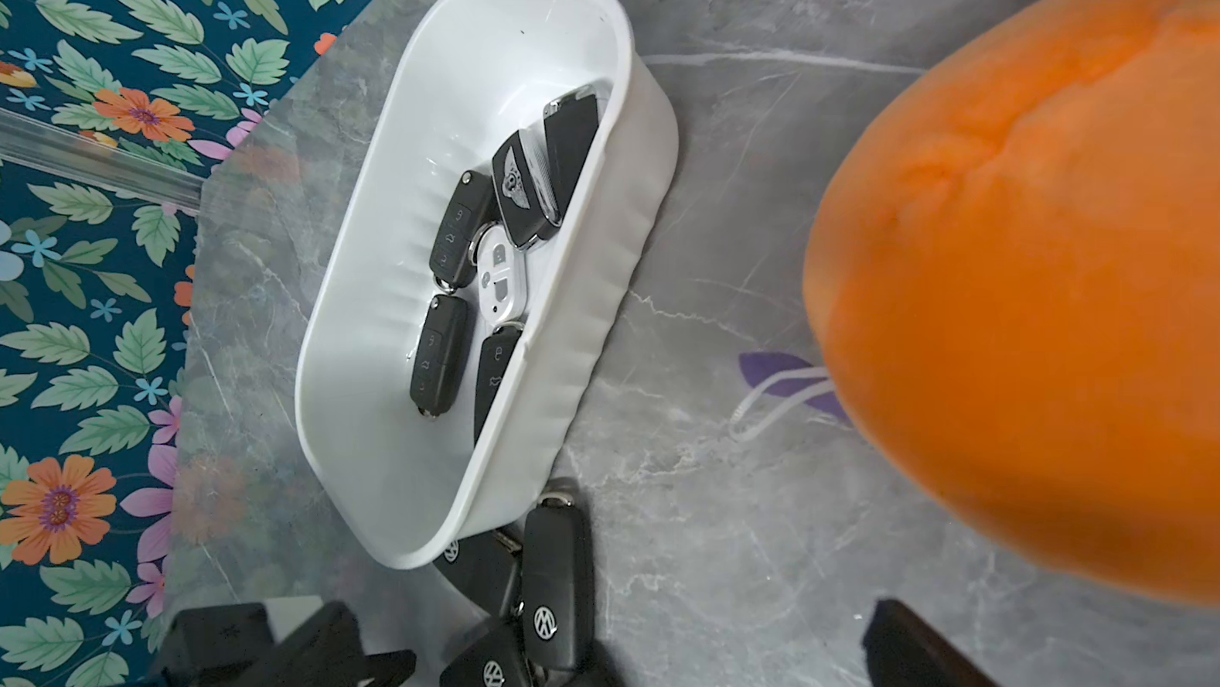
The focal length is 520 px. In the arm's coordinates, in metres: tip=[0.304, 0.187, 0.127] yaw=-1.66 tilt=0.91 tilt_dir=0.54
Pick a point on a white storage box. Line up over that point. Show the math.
White storage box: pixel (588, 356)
Spot straight below the gripper: (796, 549)
Error right in the picture ≈ -0.083 m
Error up in the picture ≈ 0.073 m
Picture right, in the arm's axes = (cos(yaw), sin(yaw)) = (cos(-1.66), sin(-1.66)) = (-0.089, -0.996)
Picture up, in the arm's axes = (-sin(yaw), cos(yaw)) = (0.996, -0.089)
Move = error right * picture right + error up * picture up = -0.083 * (-0.089, -0.996) + 0.073 * (0.996, -0.089) = (0.080, 0.076) m
New position = tip + move = (0.304, 0.187) + (0.080, 0.076) = (0.384, 0.263) m
Distance to move = sqrt(0.080^2 + 0.076^2) = 0.110 m
Lined up before the move (within 0.02 m)? 0.110 >= 0.02, so no
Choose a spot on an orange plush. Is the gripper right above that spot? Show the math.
Orange plush: pixel (1078, 243)
Spot straight below the gripper: (796, 549)
Error right in the picture ≈ 0.077 m
Error up in the picture ≈ 0.059 m
Picture right, in the arm's axes = (cos(yaw), sin(yaw)) = (cos(-1.66), sin(-1.66)) = (-0.089, -0.996)
Picture up, in the arm's axes = (-sin(yaw), cos(yaw)) = (0.996, -0.089)
Move = error right * picture right + error up * picture up = 0.077 * (-0.089, -0.996) + 0.059 * (0.996, -0.089) = (0.052, -0.082) m
New position = tip + move = (0.304, 0.187) + (0.052, -0.082) = (0.356, 0.105) m
Distance to move = sqrt(0.052^2 + (-0.082)^2) = 0.097 m
Lined up (within 0.02 m)? 0.097 >= 0.02, so no
